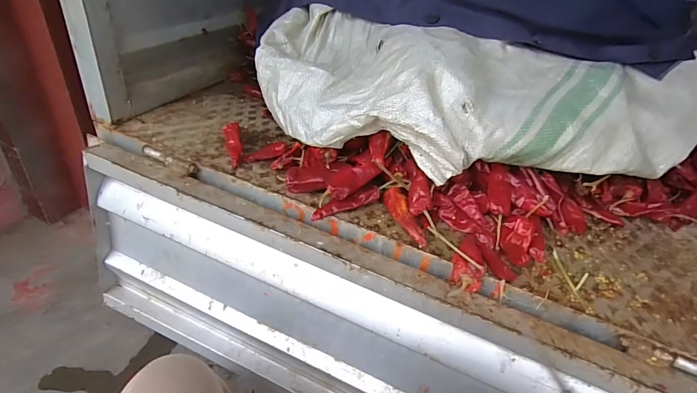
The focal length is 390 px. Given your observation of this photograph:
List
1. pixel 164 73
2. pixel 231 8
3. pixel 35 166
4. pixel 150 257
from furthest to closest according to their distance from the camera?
pixel 35 166 → pixel 231 8 → pixel 164 73 → pixel 150 257

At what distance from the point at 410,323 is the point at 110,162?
450mm

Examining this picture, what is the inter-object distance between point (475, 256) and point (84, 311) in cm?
96.4

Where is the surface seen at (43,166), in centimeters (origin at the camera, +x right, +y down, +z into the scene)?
(-84.6, -8.2, 107.0)

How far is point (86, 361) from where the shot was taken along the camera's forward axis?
89.6 centimetres

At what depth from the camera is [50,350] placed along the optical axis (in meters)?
0.874

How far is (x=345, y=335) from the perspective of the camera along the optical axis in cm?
50.1

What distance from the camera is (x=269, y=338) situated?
557 mm

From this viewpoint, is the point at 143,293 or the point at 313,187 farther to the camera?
the point at 143,293

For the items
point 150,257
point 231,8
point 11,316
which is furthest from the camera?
point 11,316

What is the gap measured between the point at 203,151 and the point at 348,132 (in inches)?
8.58

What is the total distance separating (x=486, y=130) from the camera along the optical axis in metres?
0.446

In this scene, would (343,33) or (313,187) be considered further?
(343,33)

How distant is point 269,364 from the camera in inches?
23.39

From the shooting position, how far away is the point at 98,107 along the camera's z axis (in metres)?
0.560

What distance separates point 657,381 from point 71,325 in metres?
1.111

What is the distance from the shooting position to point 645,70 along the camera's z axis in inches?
22.23

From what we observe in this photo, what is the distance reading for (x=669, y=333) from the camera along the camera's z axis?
16.05 inches

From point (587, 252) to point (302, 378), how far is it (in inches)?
17.18

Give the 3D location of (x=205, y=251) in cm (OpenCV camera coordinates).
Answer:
(-19.5, 7.5, 52.3)

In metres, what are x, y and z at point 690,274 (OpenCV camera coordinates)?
(0.434, 0.098, 0.489)

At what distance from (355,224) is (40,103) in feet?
3.206
